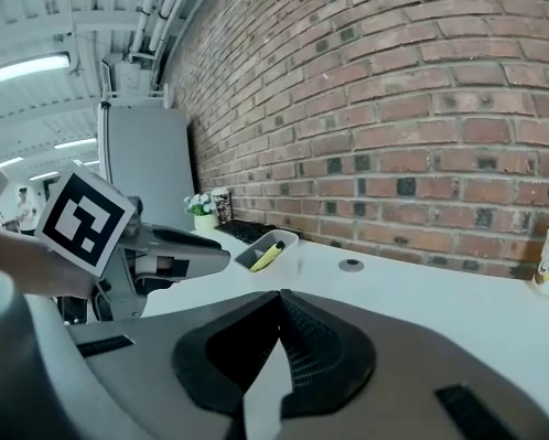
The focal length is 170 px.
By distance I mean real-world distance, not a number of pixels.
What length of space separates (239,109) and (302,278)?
2.267 feet

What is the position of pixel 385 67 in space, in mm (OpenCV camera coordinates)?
(244, -335, 240)

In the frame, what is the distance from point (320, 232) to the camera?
1.645 ft

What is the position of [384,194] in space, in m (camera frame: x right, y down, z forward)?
(0.255, -0.057, 0.340)

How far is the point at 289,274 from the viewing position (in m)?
0.336

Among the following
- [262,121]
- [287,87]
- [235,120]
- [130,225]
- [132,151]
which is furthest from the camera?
[132,151]

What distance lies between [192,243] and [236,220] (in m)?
0.626

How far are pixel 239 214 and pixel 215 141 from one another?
42.5 cm

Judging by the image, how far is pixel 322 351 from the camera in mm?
65

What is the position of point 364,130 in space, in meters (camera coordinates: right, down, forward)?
(0.210, -0.208, 0.328)

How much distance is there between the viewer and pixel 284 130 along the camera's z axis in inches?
19.34

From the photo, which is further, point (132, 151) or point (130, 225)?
point (132, 151)

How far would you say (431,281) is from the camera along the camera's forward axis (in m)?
0.238

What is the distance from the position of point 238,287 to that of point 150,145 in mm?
1000

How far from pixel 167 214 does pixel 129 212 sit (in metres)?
1.005

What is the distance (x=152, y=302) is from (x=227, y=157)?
681mm

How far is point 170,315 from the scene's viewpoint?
0.227 feet

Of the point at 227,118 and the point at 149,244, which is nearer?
the point at 149,244

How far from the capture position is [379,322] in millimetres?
65

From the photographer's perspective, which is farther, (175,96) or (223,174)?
(175,96)

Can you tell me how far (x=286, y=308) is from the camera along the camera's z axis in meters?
0.097

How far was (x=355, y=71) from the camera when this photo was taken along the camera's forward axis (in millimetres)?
288

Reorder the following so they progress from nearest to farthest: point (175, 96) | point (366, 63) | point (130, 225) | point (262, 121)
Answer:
point (130, 225) < point (366, 63) < point (262, 121) < point (175, 96)
